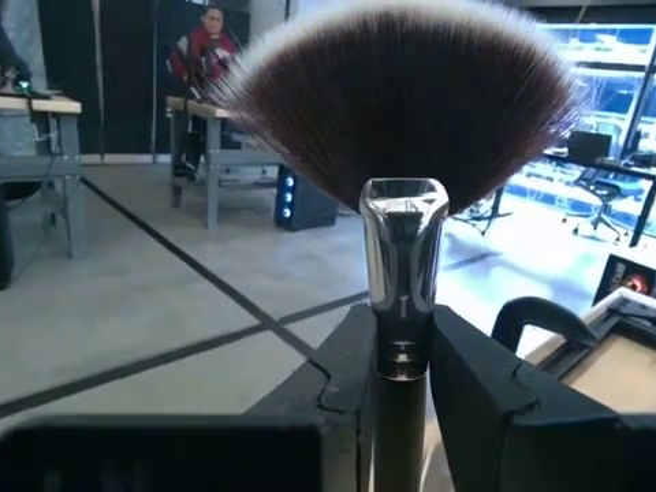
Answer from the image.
### Tell me the distance between the camera and the point at (513, 224).
4.16 meters

### How far is the silver ferrule seen at (399, 358) located from the point at (44, 283)?
2.54 meters

### how far away is the fan brush seen at (394, 111) from the camera in this shot
0.10 meters

### How far from the camera would you say the silver ferrule seen at (399, 358) is?
0.09 meters

### Less than 1 meter from the camera: is that where the point at (468, 279) is? Answer yes or no.
No

